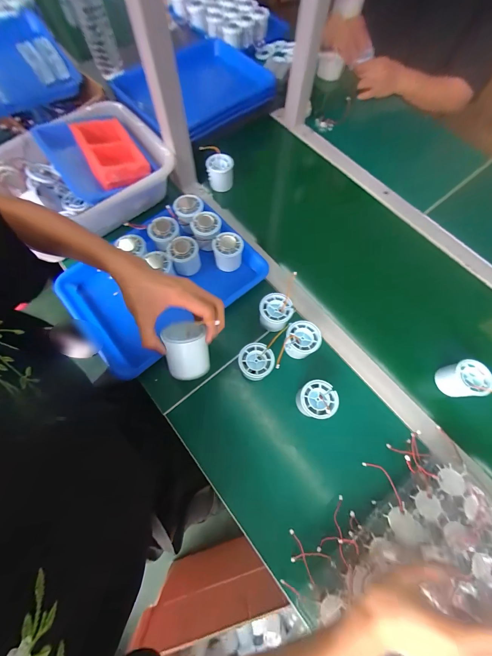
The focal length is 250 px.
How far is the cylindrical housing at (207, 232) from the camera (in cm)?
50.1
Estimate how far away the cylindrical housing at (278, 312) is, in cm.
45.1
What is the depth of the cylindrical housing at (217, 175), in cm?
57.3
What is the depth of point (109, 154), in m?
0.47
